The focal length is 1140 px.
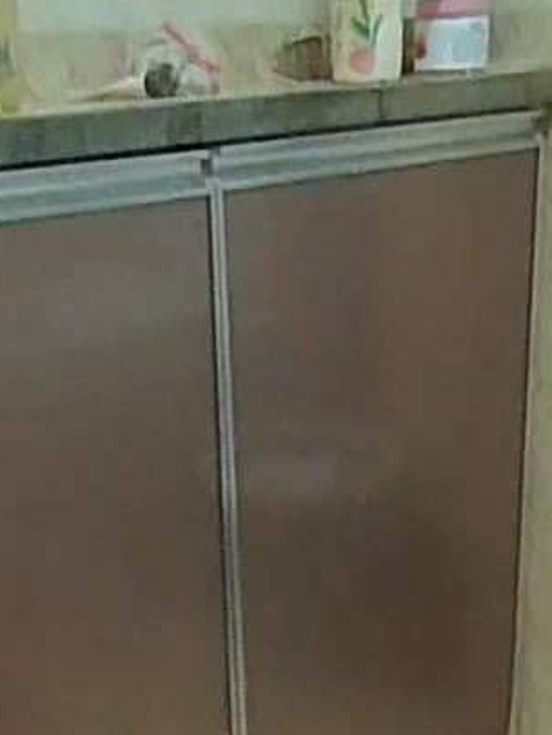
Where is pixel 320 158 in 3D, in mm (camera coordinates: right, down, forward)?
(36, -171, 957)

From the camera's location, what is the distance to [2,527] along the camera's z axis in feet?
3.000

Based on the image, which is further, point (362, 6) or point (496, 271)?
point (496, 271)

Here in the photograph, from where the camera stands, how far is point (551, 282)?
114.7cm

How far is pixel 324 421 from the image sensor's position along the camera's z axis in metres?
1.326

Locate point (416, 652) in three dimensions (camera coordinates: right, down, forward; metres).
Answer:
(0.159, 0.324, 1.295)

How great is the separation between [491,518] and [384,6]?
0.563m

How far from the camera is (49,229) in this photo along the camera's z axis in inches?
34.00

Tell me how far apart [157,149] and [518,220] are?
0.428 m

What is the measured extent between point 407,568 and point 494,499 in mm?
135

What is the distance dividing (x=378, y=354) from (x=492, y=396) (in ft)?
0.472

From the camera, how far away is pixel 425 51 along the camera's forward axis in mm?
1088

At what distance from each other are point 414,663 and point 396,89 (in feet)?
2.144

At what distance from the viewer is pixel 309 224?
1.274 m

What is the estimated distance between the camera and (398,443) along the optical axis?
1.309 meters

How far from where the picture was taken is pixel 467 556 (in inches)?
50.49

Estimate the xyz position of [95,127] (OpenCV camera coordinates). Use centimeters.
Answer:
(-13.1, -17.3, 83.3)

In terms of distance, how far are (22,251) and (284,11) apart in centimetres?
40.1

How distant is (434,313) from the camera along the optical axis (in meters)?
1.245
